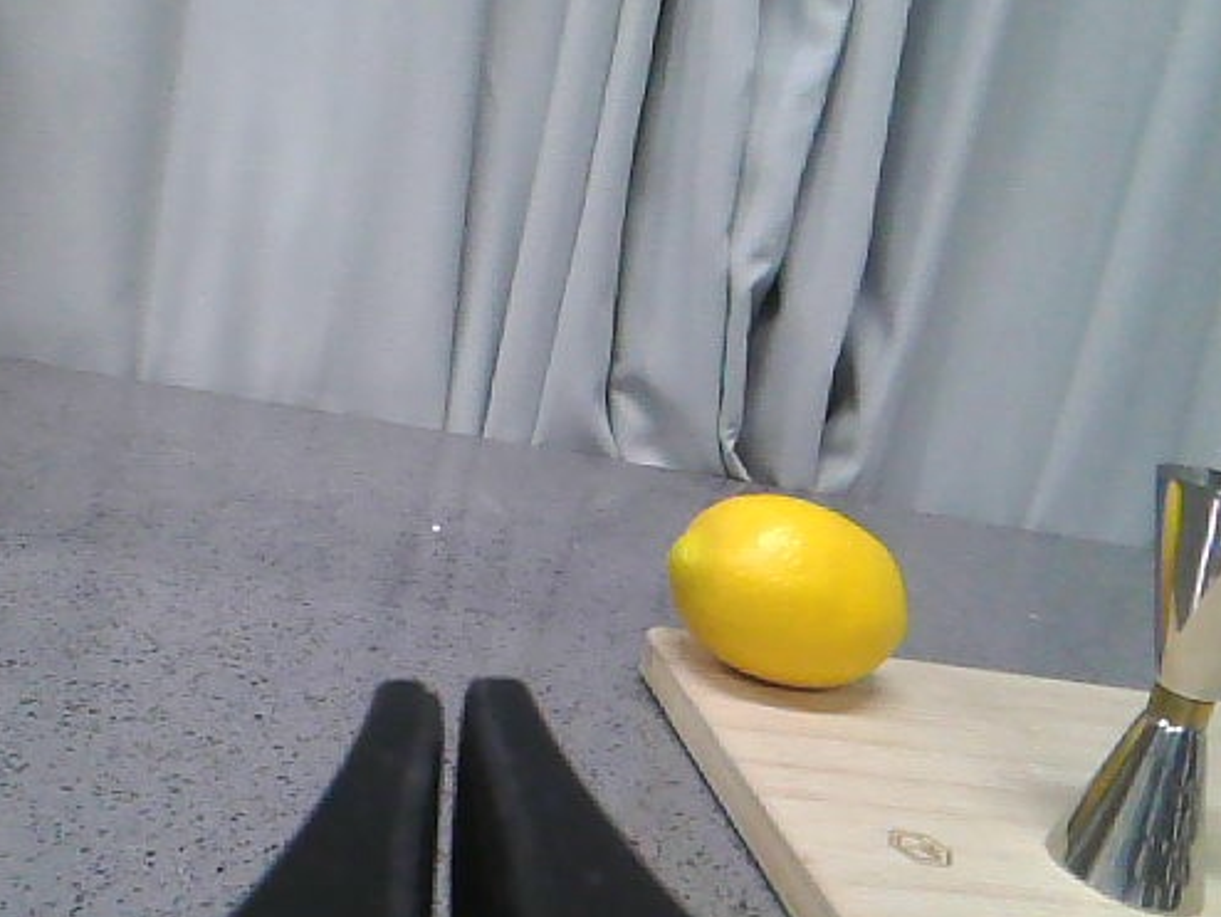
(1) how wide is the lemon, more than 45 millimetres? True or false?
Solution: true
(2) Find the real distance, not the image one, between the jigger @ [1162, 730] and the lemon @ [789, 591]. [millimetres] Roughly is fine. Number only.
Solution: 108
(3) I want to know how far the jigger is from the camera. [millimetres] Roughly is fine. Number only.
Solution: 336
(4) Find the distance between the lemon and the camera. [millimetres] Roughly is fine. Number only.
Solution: 397
